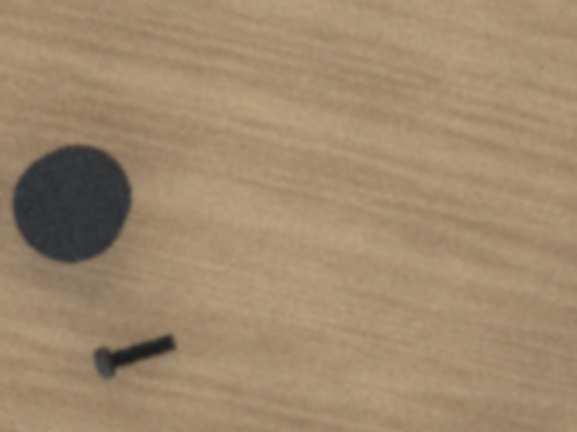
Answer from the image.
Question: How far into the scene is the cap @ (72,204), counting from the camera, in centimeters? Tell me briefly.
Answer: Relative to the camera, the cap @ (72,204) sits at a depth of 18.0 cm.

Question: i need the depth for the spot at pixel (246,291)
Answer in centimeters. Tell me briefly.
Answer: Along the camera's viewing axis, the spot at pixel (246,291) is 20.6 cm out.

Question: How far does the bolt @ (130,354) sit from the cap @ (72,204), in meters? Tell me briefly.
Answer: The straight-line distance between the cap @ (72,204) and the bolt @ (130,354) is 0.045 m.

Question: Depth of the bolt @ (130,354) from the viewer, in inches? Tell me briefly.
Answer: Seen from the camera, the bolt @ (130,354) lies at a depth of 7.9 in.

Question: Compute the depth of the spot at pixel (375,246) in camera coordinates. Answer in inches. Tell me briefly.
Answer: In camera coordinates, the spot at pixel (375,246) has a depth of 8.2 in.

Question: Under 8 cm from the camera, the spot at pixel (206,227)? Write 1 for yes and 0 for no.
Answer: 0

